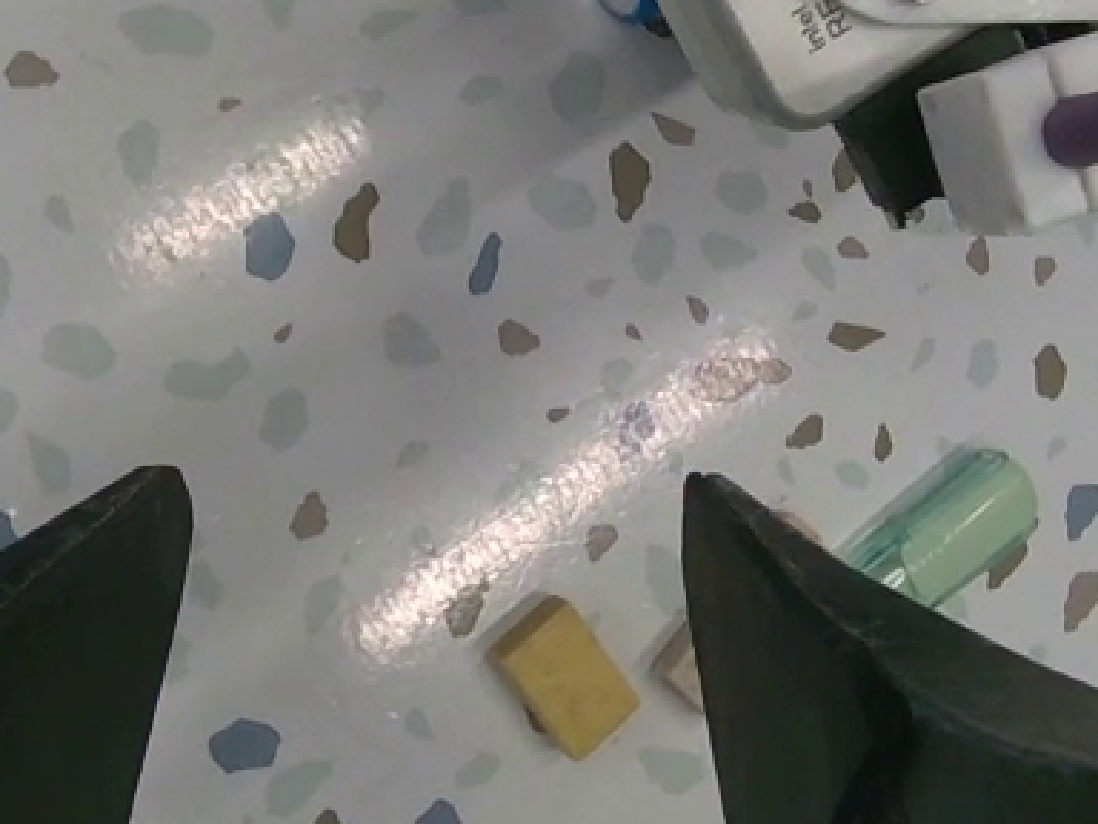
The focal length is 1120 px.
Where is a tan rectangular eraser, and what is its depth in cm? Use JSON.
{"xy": [553, 659], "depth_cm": 26.5}
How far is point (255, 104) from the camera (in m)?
0.27
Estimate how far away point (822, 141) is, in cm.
31.4
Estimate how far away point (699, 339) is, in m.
0.30
